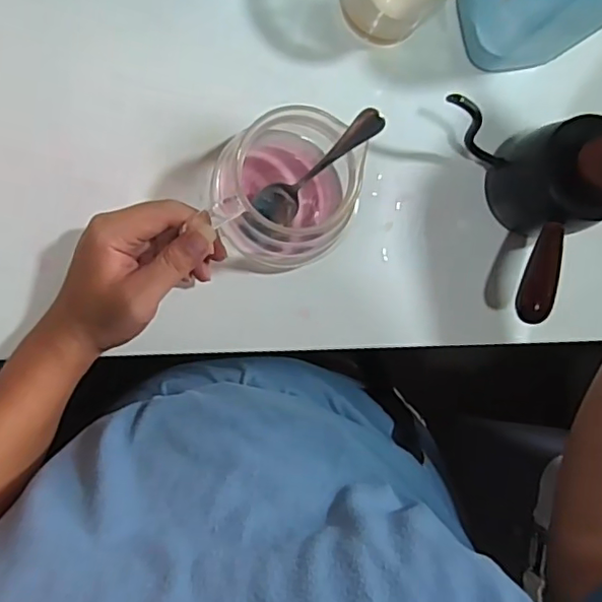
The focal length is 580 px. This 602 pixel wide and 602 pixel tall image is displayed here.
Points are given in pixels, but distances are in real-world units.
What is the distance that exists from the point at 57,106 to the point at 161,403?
0.245 metres

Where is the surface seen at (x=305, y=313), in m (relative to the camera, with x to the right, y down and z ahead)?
(0.003, 0.009, 0.446)

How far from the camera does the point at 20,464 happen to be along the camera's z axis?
0.351 meters

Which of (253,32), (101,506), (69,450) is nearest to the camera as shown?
(101,506)

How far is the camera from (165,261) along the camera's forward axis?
1.149 feet

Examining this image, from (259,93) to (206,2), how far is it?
8.1cm

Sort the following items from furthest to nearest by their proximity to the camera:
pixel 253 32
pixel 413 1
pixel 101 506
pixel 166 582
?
pixel 253 32, pixel 413 1, pixel 101 506, pixel 166 582

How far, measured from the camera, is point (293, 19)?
43.9cm

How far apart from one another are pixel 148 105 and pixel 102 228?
0.133 metres

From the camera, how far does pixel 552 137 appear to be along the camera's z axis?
0.383m

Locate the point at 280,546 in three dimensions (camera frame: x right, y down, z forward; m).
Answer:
(-0.009, 0.106, 0.255)

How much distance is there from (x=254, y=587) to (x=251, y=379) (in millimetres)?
199

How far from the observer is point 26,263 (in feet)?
1.379

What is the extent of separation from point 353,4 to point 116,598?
1.381 feet

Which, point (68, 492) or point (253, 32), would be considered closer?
point (68, 492)

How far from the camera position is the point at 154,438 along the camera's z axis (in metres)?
0.327

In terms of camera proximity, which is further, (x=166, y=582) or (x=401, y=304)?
(x=401, y=304)

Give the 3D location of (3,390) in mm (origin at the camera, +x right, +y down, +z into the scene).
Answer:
(-182, 54, 356)

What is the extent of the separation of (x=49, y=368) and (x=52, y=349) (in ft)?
0.037

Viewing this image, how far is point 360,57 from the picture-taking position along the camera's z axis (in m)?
0.443

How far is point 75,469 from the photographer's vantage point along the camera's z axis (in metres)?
0.321

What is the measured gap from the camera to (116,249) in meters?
0.356
